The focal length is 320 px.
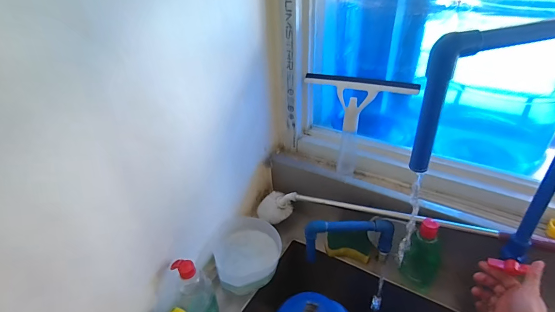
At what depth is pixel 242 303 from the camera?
0.657m

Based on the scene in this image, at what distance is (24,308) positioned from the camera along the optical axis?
1.184ft

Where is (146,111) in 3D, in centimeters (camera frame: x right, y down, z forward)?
(-18.4, -6.3, 45.3)

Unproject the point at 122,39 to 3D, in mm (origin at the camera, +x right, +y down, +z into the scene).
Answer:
(-192, -144, 398)

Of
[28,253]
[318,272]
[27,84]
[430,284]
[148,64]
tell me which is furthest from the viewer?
[318,272]

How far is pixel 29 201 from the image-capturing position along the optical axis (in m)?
0.340

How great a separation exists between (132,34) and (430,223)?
571 mm

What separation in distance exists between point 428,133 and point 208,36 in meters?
0.378

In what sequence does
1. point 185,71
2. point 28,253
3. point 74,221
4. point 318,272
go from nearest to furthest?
point 28,253 < point 74,221 < point 185,71 < point 318,272

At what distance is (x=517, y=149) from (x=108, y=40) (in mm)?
894

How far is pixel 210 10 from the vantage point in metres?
0.521

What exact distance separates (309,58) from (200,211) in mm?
418

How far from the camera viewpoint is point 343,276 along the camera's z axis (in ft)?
2.896

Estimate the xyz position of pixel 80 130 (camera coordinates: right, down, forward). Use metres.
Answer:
(-0.228, -0.029, 0.371)

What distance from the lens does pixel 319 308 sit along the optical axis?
0.568m

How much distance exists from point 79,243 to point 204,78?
30.8cm

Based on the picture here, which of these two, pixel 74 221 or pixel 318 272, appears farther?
pixel 318 272

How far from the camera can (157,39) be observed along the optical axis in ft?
1.459

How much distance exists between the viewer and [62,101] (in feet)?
1.143

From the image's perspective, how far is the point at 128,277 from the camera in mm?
493

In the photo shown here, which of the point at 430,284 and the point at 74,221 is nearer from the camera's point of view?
the point at 74,221

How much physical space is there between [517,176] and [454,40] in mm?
489

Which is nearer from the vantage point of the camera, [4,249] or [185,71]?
[4,249]
